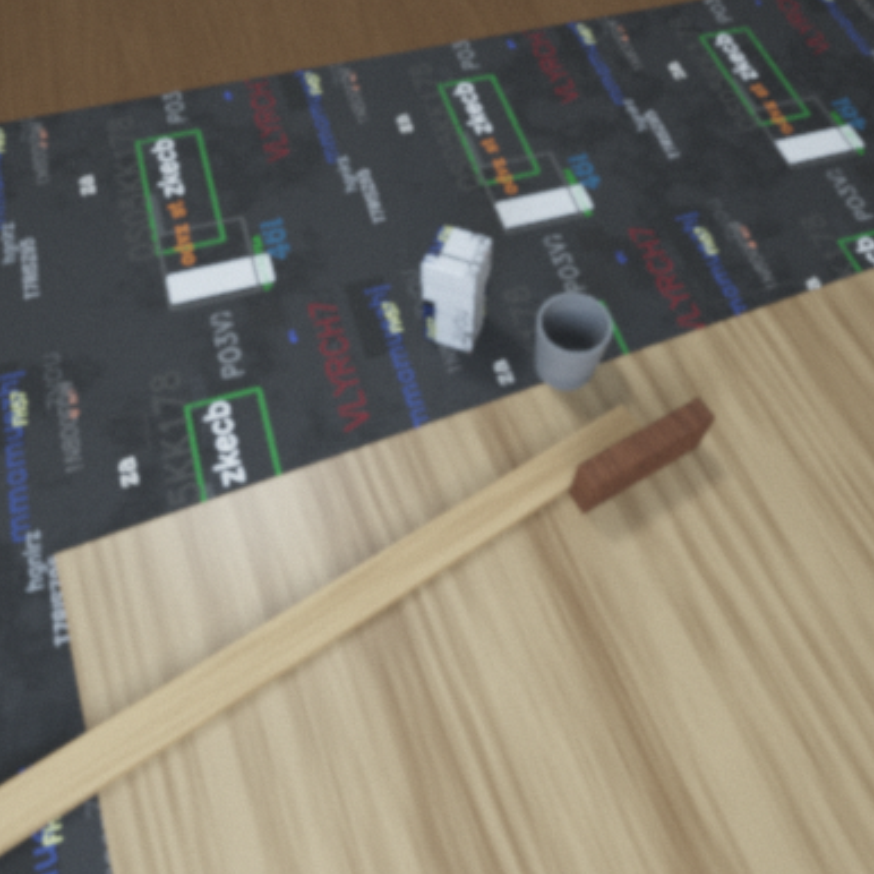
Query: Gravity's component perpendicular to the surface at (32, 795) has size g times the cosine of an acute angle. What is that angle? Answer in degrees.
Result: 0
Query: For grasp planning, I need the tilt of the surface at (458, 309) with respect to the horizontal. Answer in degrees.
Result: 90
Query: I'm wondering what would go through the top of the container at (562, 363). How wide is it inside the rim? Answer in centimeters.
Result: 2.8
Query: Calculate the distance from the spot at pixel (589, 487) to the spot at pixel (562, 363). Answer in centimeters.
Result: 5.4
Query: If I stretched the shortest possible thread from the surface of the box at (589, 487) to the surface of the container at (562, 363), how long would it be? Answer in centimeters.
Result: 3.5
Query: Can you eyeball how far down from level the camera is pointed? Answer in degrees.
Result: 64
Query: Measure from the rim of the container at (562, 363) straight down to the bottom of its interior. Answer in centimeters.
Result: 3.0
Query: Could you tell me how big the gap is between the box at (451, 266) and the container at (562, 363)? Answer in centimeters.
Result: 2.5
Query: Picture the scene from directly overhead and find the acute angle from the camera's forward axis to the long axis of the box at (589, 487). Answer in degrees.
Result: 61
